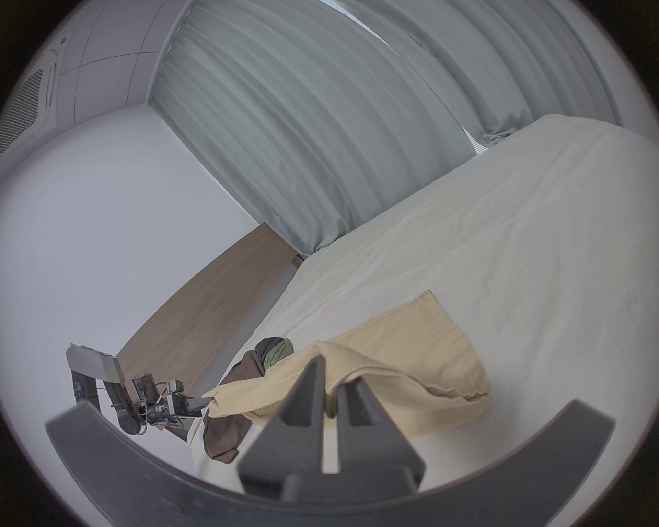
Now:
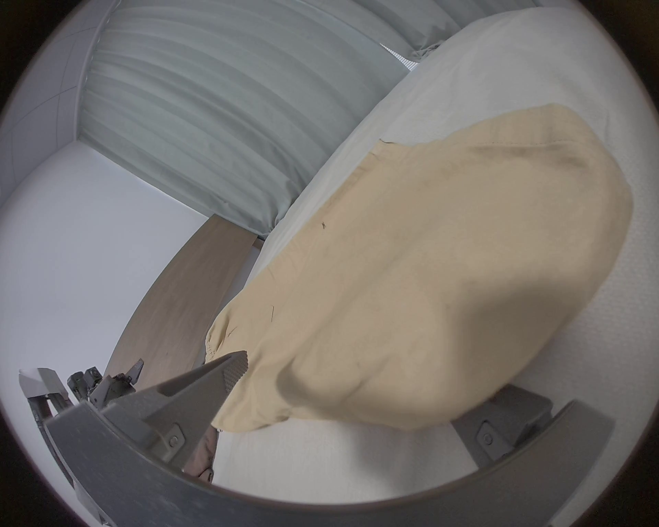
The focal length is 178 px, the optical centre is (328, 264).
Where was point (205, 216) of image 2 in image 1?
[256, 222]
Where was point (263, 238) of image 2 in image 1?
[302, 257]
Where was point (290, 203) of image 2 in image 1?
[336, 237]
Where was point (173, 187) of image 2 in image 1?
[234, 187]
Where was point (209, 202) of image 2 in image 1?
[263, 211]
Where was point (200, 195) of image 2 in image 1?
[257, 202]
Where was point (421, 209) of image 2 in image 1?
[431, 364]
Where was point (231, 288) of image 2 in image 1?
[264, 296]
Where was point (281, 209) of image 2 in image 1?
[326, 239]
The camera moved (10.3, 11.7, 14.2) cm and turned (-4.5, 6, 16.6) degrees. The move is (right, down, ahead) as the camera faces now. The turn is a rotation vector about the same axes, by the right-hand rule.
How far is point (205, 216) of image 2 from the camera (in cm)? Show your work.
In image 1: (256, 222)
Lens distortion: too large to triangulate
Depth by eye ≈ 120.5 cm
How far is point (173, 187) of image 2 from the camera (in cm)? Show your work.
In image 1: (234, 187)
Lens distortion: too large to triangulate
Depth by eye ≈ 99.4 cm
